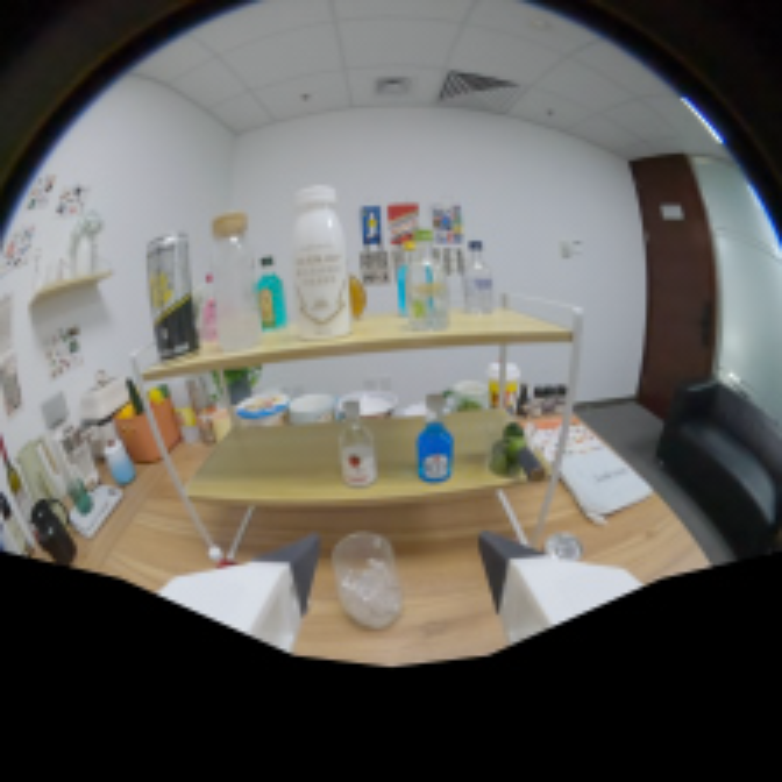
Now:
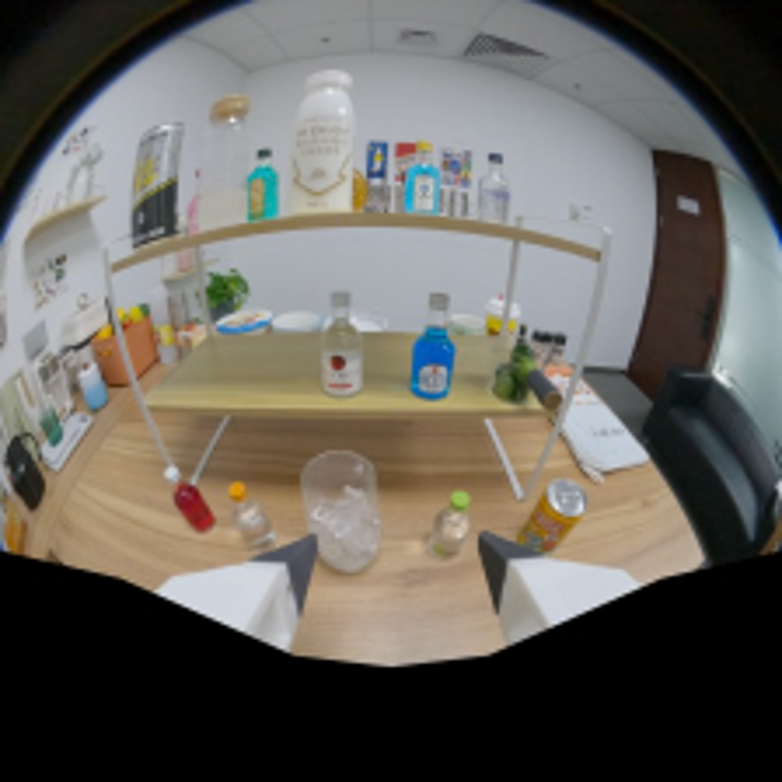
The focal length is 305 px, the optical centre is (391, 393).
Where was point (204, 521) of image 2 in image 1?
hidden
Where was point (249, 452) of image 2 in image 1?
[279, 529]
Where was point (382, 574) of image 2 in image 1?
[406, 627]
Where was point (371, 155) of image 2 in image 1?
[365, 221]
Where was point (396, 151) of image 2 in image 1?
[388, 215]
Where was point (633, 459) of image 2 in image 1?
[636, 495]
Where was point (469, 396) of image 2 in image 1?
[470, 474]
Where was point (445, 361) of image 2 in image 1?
[445, 450]
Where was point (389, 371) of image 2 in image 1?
[399, 459]
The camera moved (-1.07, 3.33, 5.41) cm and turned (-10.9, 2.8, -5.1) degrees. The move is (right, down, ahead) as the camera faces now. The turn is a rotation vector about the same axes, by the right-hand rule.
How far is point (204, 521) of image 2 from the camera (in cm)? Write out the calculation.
Same point in image 1: hidden, so can't triangulate
Depth by eye ≈ 30.0 cm
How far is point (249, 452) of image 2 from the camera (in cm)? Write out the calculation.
Same point in image 1: (279, 529)
Lens distortion: too large to triangulate
Depth by eye ≈ 44.2 cm
